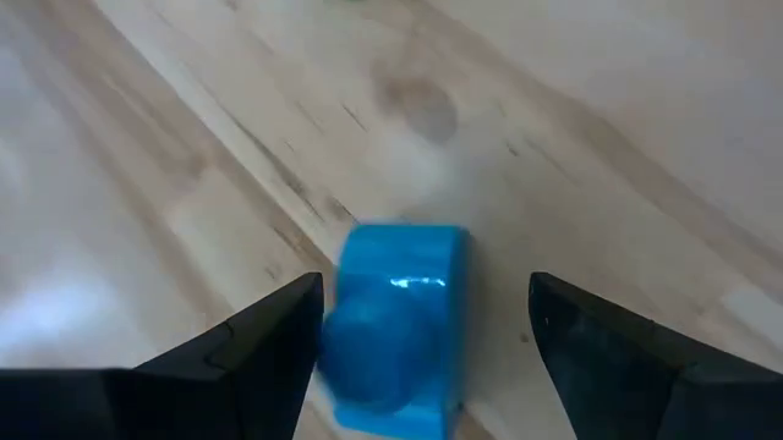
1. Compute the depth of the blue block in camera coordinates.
Maybe 3.7 inches.
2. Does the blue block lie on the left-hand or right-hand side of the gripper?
I'm going with left.
